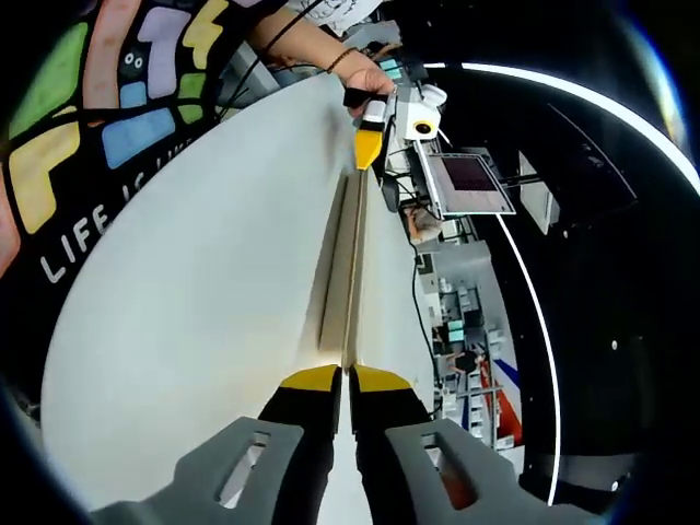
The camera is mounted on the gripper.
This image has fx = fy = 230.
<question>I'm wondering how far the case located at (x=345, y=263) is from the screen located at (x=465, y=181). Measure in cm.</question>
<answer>66.6 cm</answer>
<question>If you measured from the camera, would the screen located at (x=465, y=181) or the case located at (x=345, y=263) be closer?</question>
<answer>The case</answer>
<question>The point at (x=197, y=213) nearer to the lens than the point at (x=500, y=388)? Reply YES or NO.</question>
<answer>YES</answer>
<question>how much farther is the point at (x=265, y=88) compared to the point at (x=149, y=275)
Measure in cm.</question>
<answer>19.5 cm</answer>
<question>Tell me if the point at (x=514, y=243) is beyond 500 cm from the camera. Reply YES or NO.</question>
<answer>NO</answer>
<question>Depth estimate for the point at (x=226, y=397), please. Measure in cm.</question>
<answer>7.8 cm</answer>
